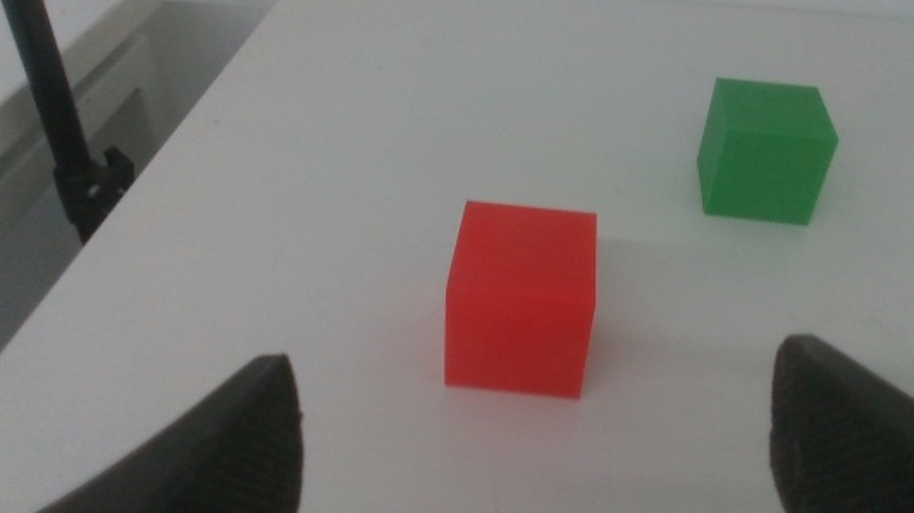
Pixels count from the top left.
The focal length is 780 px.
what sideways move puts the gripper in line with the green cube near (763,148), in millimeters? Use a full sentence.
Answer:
For the fingers to line up with the green cube near (763,148), the hand should shift 106 mm right.
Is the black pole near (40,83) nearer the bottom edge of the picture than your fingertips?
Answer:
No.
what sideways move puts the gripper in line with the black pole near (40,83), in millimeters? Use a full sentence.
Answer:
For the fingers to line up with the black pole near (40,83), the hand should shift 249 mm left.
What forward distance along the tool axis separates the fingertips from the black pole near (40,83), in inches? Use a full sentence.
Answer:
Along where the gripper points, the separation between its tips and the black pole near (40,83) is 11.8 in.
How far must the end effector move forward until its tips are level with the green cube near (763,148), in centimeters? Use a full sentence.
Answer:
The gripper's remaining advance to be level with the green cube near (763,148) is 23.4 cm.
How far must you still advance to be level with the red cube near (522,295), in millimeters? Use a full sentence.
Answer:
The along-axis distance from the fingertips to the red cube near (522,295) works out to 128 mm.
